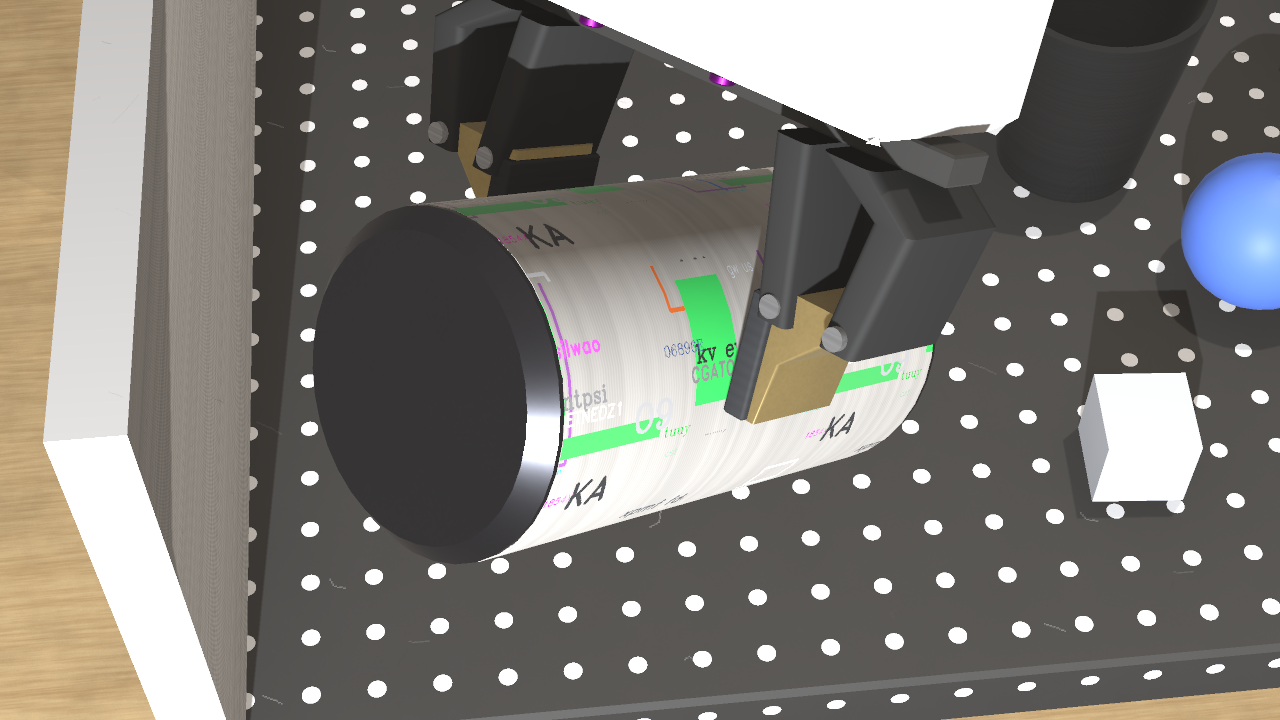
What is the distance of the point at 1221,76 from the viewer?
2.692 ft

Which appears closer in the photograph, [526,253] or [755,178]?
[526,253]

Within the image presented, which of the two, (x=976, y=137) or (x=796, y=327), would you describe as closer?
(x=796, y=327)

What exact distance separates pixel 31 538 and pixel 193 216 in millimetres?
993

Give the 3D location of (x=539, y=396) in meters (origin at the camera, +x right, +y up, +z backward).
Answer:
(-0.017, -0.006, -0.347)

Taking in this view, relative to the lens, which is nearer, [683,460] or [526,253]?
[526,253]

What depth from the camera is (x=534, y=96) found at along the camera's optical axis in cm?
40.6

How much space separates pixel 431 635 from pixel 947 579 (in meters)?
0.172

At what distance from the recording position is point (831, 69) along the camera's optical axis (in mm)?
342

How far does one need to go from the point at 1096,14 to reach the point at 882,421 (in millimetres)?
396

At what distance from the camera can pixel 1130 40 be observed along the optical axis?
2.547 feet

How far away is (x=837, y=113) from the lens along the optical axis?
0.343 meters

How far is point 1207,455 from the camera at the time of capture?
70.8 cm

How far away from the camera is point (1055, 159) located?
75.8 cm

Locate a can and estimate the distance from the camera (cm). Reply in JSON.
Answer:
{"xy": [565, 363], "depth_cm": 34.8}

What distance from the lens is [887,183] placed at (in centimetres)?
35.0

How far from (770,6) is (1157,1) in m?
0.449

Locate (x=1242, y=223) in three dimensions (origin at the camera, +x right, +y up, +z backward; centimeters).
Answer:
(21.1, 4.8, -70.8)
